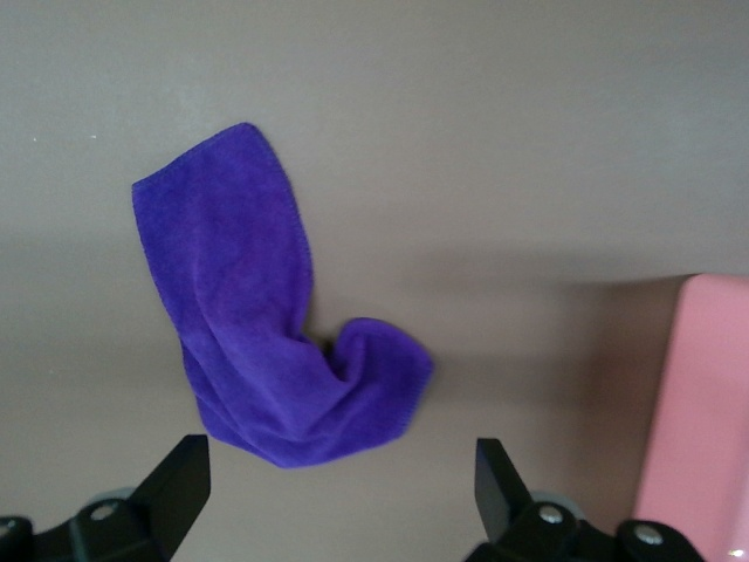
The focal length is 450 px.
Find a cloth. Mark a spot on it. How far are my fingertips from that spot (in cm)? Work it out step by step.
Where the fingertips would meet: pixel (347, 447), depth ≈ 16.4 cm
Cloth: pixel (217, 216), depth ≈ 30.5 cm
Forward = object depth - fingertip depth = 30.5 - 16.4 = 14.1 cm
Right of the fingertips ≈ -9.7 cm
Down from the fingertips ≈ -10.5 cm
Total distance = √(forward² + right² + down²) = √(14.1² + (-9.7)² + (-10.5)²) = 20.1 cm
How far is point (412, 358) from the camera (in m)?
0.323
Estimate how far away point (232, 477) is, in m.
0.357
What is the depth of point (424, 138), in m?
0.298
